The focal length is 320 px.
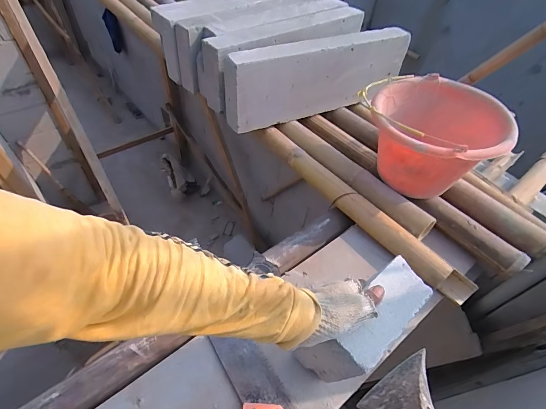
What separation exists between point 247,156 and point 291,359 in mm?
1780

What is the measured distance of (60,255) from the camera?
0.228 meters

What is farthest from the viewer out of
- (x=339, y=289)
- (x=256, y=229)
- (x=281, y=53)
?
(x=256, y=229)

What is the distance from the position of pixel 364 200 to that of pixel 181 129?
2.308m

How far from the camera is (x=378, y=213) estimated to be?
0.738 metres

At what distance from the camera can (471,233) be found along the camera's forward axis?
0.727 m

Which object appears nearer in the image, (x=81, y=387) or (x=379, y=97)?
(x=81, y=387)

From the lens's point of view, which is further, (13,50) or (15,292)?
(13,50)

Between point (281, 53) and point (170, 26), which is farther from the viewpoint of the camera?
point (170, 26)

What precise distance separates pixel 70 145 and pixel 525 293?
8.695ft

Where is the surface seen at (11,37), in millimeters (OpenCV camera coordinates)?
(-1386, -887, 1672)

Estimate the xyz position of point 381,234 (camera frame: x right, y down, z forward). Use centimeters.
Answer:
(25.3, 6.9, 73.7)

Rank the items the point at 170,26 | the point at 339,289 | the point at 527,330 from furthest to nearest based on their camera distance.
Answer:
the point at 527,330 > the point at 170,26 > the point at 339,289

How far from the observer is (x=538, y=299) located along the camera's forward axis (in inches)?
43.13

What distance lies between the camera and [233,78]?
77.8 cm

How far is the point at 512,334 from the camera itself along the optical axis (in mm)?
1129

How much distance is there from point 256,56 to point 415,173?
469 mm

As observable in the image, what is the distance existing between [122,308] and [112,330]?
2.3cm

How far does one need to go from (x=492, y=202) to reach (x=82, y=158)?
240.5 cm

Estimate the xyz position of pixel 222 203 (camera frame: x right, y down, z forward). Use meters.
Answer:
(-0.443, -0.010, 2.762)

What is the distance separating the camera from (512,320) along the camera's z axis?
118.7 cm

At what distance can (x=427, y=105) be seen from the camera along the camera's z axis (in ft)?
2.542

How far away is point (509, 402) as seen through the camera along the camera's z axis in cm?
91.1
